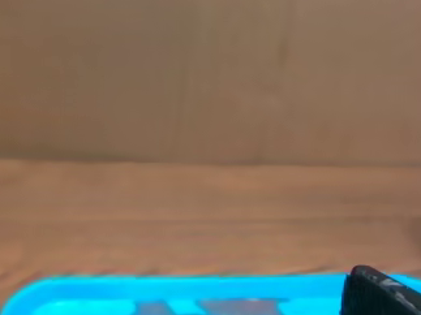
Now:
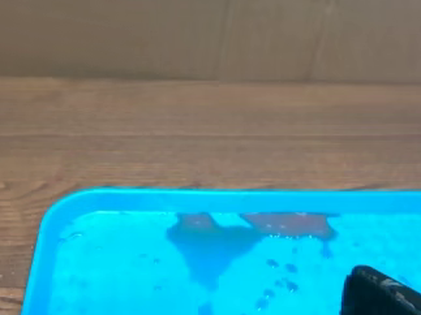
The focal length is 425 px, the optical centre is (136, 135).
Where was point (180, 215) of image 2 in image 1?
[137, 304]
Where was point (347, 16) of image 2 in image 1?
[290, 105]
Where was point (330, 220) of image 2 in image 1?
[280, 305]
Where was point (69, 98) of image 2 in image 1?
[31, 181]
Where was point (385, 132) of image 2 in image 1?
[329, 213]
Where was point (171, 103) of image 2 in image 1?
[130, 186]
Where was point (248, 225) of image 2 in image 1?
[203, 313]
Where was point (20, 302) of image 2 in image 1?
out of view
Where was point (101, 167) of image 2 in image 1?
[60, 254]
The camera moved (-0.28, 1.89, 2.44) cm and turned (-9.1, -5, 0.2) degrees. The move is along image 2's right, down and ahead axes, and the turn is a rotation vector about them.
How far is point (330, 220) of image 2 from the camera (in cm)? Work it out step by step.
Same point in image 1: (280, 305)
Lens distortion: small
With the camera's turn undone = (280, 305) rotated by (9.1, 5, -0.2) degrees = (315, 234)
Parallax in x = 315 − 330 = -15 px
Pixels from centre = 315 − 136 = 179 px
Depth = (focal length × move right − pixels from centre × move ahead) / parallax = (425 × (-0.28) − 179 × 2.44) / (-15) = (-119 − 436.76) / (-15) = -555.76 / (-15) = 37.1 cm
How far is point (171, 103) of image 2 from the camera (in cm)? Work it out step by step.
Same point in image 1: (130, 186)
Lens distortion: small
With the camera's turn undone = (130, 186) rotated by (9.1, 5, -0.2) degrees = (167, 118)
Parallax in y = 118 − 103 = 15 px
Pixels from centre = 118 − 135 = -17 px
Depth = (focal length × move down − pixels from centre × move ahead) / parallax = (425 × 1.89 − (-17) × 2.44) / 15 = (803.25 − (-41.48)) / 15 = 844.73 / 15 = 56.3 cm
